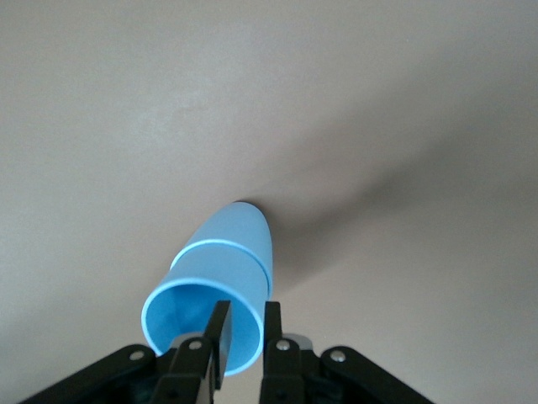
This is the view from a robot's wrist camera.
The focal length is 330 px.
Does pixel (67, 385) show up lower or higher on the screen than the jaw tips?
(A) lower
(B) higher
(A) lower
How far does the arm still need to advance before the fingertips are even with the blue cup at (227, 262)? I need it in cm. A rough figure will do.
3 centimetres
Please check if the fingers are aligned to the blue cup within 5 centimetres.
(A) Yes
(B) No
(A) Yes
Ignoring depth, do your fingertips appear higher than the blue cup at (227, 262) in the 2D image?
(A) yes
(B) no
(B) no
